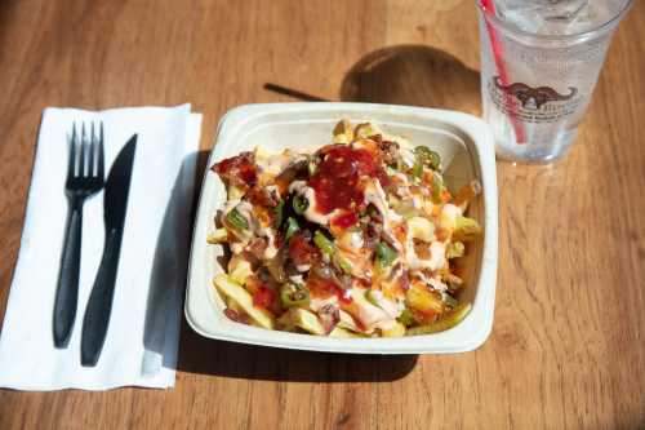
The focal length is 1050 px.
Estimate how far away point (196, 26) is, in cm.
86.8
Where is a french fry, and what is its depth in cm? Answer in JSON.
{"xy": [443, 322], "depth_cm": 63.8}
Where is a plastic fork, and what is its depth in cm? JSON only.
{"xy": [75, 193], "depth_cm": 76.7}
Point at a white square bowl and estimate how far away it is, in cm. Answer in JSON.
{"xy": [315, 132], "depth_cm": 73.0}
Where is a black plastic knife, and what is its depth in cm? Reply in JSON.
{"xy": [110, 256], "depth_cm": 74.0}
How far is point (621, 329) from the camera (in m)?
0.699
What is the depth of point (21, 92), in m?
0.844
